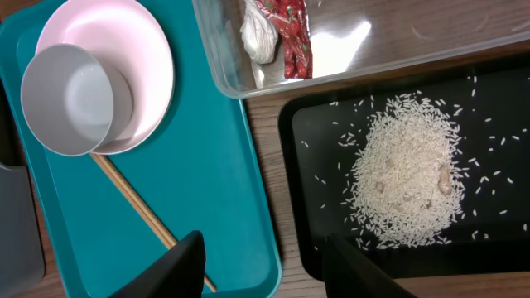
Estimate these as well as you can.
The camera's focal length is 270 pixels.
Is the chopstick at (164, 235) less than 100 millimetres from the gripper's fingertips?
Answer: No
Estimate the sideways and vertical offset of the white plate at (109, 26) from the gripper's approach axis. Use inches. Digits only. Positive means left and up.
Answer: 7.3, 2.8
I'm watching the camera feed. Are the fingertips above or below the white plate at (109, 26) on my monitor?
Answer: Below
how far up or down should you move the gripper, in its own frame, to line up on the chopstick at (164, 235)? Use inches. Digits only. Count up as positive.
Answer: -6.6
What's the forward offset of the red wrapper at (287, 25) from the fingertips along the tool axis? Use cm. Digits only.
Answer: 20.9
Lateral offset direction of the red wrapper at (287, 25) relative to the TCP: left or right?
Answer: right
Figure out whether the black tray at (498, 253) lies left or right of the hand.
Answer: right
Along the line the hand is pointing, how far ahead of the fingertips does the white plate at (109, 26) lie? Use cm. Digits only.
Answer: 27.7
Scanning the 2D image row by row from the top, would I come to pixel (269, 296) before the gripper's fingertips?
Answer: No
